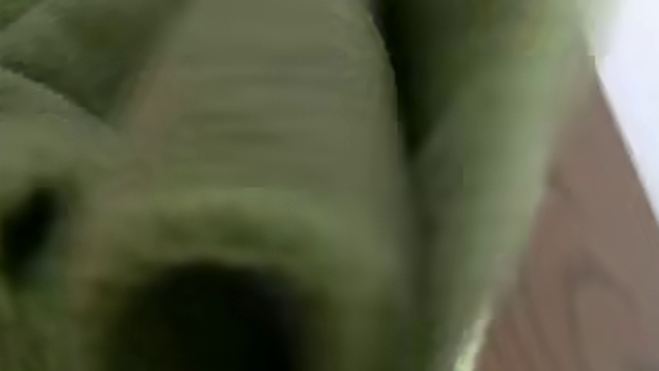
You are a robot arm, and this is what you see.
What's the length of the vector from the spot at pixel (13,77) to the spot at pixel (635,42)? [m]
0.306 m.
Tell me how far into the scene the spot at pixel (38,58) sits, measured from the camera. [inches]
4.7 in.
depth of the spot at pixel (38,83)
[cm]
11.7 cm.
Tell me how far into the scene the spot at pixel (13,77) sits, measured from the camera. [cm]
11.6 cm.
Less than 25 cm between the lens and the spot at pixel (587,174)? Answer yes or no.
No.
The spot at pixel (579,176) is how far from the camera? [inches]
13.4 in.
